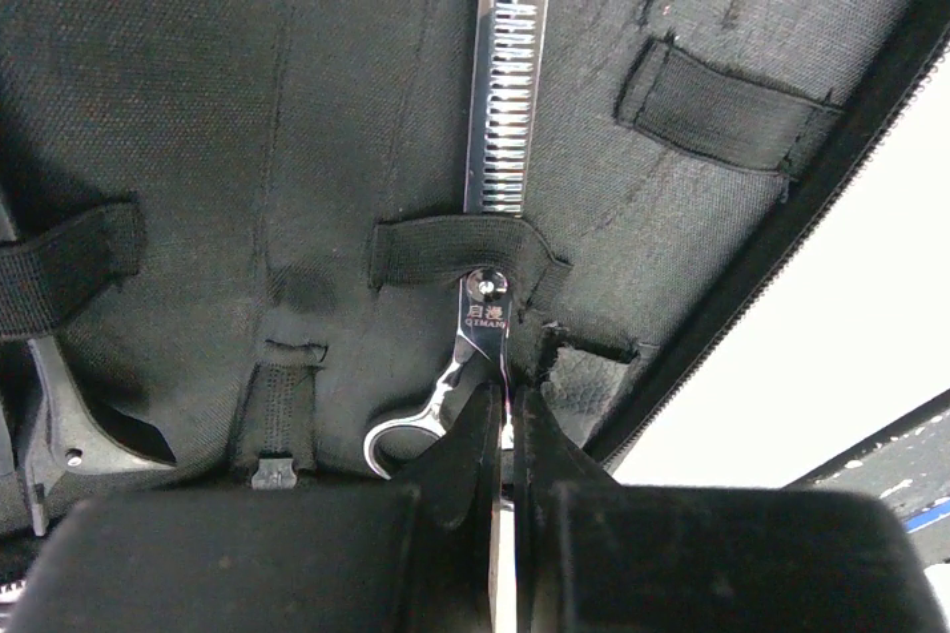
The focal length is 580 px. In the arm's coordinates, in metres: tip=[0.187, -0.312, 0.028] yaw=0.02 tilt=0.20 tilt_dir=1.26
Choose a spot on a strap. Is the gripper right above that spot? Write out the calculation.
Strap: at (23, 285)
Going straight down, the gripper lands at: (502, 383)
Offset right in the image ≈ -0.084 m
Offset up in the image ≈ 0.051 m
Image right, in the arm's axes = (cos(yaw), sin(yaw)) = (cos(0.02), sin(0.02)) = (1.000, 0.020)
Image up, in the arm's axes = (-sin(yaw), cos(yaw)) = (-0.020, 1.000)
Move = offset right * image right + offset up * image up = -0.084 * (1.000, 0.020) + 0.051 * (-0.020, 1.000) = (-0.085, 0.049) m
Goal = tip + move = (0.187, -0.312) + (-0.085, 0.049) = (0.102, -0.263) m
Distance to move = sqrt((-0.085)^2 + 0.049^2) = 0.098 m
Lined up (within 0.02 m)? 0.098 >= 0.02, so no
